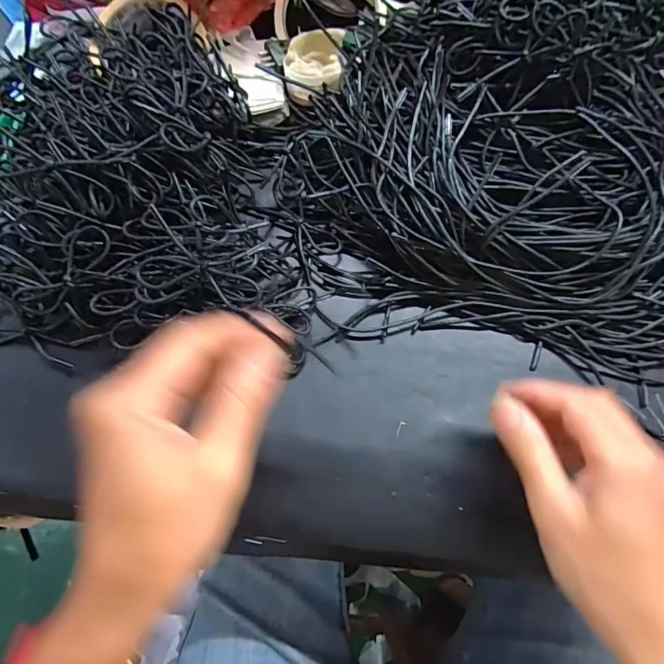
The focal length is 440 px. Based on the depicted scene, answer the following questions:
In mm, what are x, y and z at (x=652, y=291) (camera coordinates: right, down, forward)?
(218, -27, 298)

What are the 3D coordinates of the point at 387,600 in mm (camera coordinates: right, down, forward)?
(108, 525, 854)

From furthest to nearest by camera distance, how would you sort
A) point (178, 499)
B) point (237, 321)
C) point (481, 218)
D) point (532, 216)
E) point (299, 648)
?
point (299, 648) > point (532, 216) > point (481, 218) > point (237, 321) > point (178, 499)

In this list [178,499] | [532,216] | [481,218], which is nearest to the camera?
[178,499]

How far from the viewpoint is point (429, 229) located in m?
0.289

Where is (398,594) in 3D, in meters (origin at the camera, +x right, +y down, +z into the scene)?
(0.130, 0.510, 0.851)

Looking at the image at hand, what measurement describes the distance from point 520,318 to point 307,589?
0.282m

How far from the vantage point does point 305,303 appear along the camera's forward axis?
29.7cm

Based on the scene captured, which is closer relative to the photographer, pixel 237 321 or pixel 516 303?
pixel 237 321

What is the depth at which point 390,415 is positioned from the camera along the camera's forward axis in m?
0.279

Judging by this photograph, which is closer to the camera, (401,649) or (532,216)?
(532,216)

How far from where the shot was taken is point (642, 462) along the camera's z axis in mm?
192

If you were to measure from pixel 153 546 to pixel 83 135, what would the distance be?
244 millimetres

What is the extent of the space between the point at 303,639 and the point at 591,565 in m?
0.261

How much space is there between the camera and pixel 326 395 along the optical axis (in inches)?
11.10

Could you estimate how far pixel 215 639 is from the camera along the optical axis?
342 mm

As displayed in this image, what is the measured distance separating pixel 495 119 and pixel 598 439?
22.4 cm

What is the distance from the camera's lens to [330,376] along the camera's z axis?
0.940 ft

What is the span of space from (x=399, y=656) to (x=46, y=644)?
2.729 ft

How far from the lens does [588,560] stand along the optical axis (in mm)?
188

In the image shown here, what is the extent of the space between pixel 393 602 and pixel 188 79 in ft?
3.013

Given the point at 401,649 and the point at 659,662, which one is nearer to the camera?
the point at 659,662

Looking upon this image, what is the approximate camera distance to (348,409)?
0.915 ft
